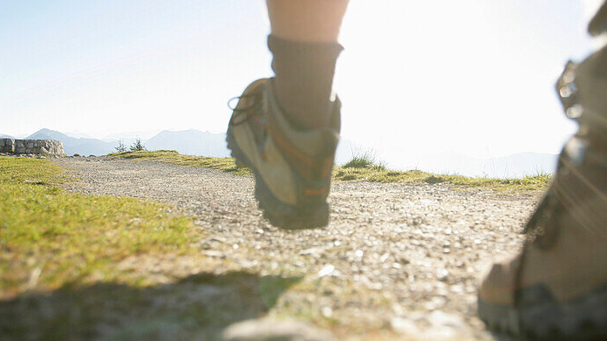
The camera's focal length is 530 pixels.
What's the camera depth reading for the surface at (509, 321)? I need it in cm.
40.7 centimeters
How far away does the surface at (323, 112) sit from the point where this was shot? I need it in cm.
58.8 centimeters
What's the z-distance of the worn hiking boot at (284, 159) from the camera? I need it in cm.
58.5 centimeters
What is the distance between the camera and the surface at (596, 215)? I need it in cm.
37.9 centimeters
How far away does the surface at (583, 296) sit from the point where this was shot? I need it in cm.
37.1 centimeters
